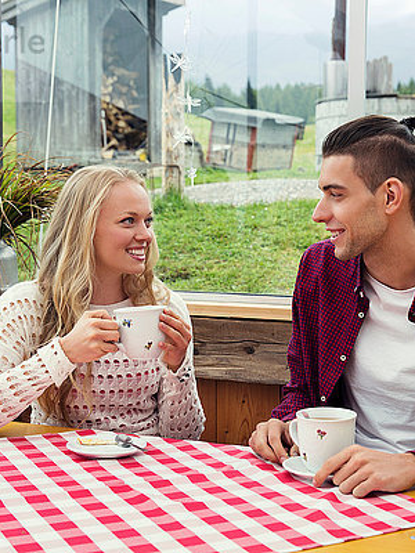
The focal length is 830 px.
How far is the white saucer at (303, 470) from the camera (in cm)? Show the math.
Endpoints: (289, 457), (326, 485)
Physical span ≈ 7.5 cm
Span in the image = √((326 - 289)² + (485 - 457)²) = 46 px
Distance = focal length · physical span / span in the image = 830 · 7.5 / 46 = 135.3 cm
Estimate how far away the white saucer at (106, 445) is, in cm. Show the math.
Endpoints: (65, 445), (146, 445)
Physical span ≈ 14.1 cm
Span in the image = 146 - 65 = 81 px
Distance = focal length · physical span / span in the image = 830 · 14.1 / 81 = 144.5 cm
